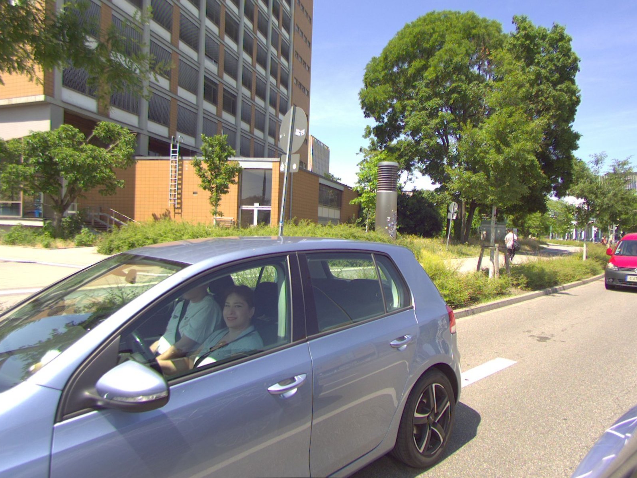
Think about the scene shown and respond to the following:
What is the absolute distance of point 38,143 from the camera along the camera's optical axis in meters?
18.9

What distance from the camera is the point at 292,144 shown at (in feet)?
17.2

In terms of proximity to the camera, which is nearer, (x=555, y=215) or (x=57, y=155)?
(x=57, y=155)

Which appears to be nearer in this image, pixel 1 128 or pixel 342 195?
pixel 1 128

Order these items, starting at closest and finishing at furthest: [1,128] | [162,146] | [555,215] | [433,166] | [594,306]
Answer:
1. [594,306]
2. [1,128]
3. [162,146]
4. [433,166]
5. [555,215]

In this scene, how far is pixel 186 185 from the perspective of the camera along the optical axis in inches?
919

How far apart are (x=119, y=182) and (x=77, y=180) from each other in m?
2.08

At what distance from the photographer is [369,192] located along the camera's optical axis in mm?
21325

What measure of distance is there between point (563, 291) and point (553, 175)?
23855 mm

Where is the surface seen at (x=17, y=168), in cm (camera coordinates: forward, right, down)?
(1841, -1454, -326)

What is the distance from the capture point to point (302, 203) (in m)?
25.4

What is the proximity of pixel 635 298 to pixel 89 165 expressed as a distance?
2152cm

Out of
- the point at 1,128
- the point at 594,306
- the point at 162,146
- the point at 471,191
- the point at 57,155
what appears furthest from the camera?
the point at 162,146

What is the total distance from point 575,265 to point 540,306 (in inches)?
332

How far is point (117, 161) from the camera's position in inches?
773

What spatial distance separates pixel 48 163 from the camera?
19371 millimetres

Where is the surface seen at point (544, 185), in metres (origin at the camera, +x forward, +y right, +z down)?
(31.66, 17.60, -4.05)

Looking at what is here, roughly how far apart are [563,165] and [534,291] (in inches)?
982

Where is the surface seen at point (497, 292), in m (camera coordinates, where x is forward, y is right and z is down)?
(9.89, 4.37, 1.25)

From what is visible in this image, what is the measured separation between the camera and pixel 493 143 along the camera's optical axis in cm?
1070

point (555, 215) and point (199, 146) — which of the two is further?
point (555, 215)

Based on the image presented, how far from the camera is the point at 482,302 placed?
8466 mm

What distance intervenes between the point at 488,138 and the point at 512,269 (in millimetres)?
4087
